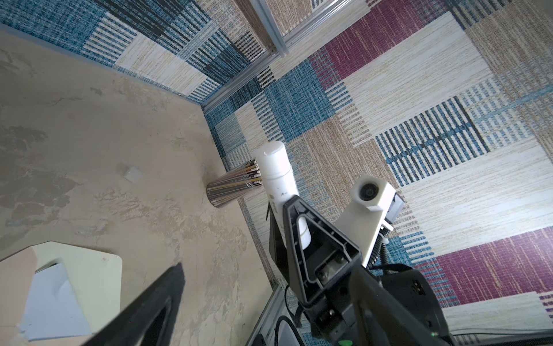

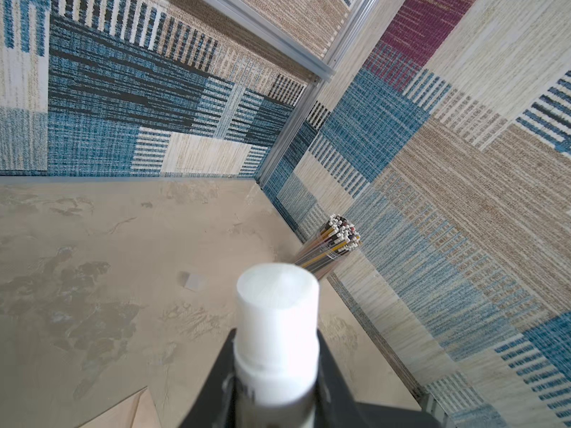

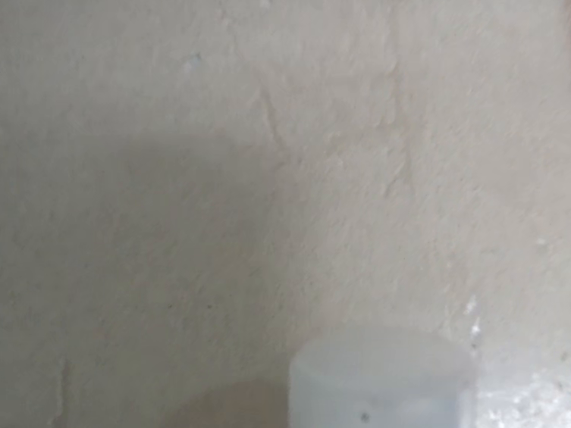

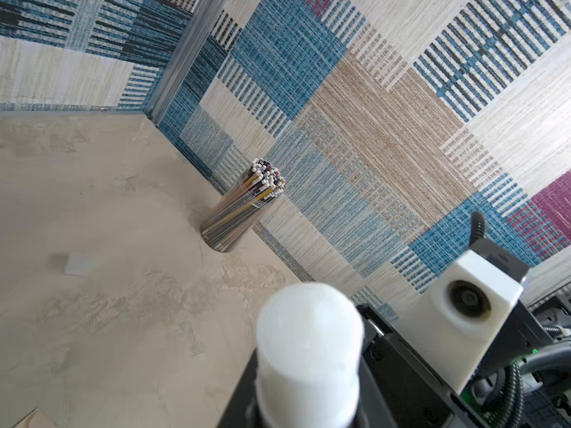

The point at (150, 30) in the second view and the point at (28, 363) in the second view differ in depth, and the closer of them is the point at (28, 363) in the second view.
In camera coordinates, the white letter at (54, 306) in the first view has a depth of 25 cm.
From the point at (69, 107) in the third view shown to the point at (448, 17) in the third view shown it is 8 cm.
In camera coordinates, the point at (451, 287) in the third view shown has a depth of 11 cm.
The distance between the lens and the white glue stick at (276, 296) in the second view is 6 cm.
